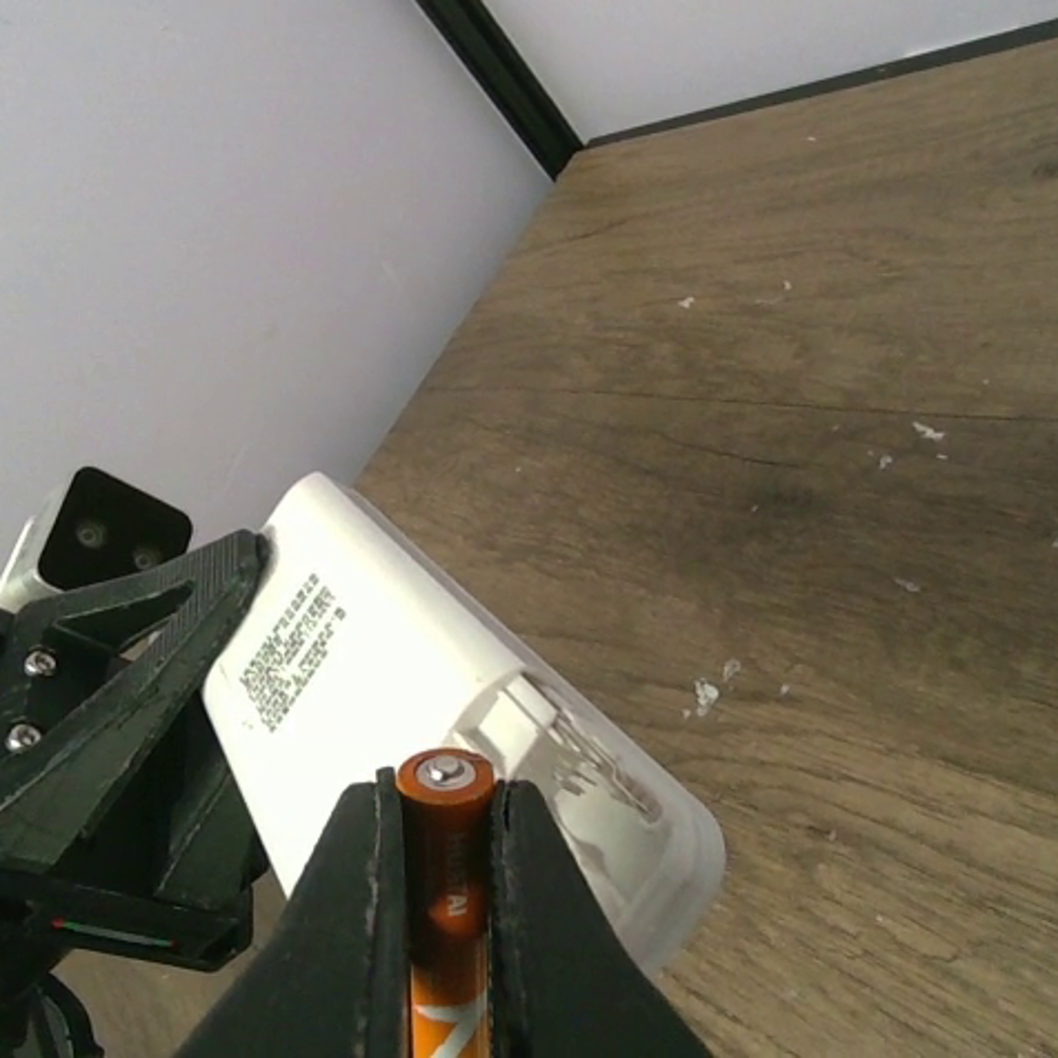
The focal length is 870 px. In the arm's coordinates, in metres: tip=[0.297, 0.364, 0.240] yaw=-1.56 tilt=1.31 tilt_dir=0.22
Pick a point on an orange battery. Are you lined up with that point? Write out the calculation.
Orange battery: pixel (445, 785)
Where the gripper would land, going straight down: (483, 837)
Error right in the picture ≈ 0.003 m
Error up in the picture ≈ 0.000 m
Picture right, in the arm's axes = (cos(yaw), sin(yaw)) = (cos(-1.56), sin(-1.56)) = (0.011, -1.000)
Picture up, in the arm's axes = (-sin(yaw), cos(yaw)) = (1.000, 0.011)
Move = error right × picture right + error up × picture up = 0.003 × (0.011, -1.000) + 0.000 × (1.000, 0.011) = (0.000, -0.003) m
Goal = tip + move = (0.297, 0.364) + (0.000, -0.003) = (0.297, 0.361) m
Length of the move = √(0.000² + (-0.003)²) = 0.003 m
Lined up (within 0.02 m)? 0.003 < 0.02, so yes
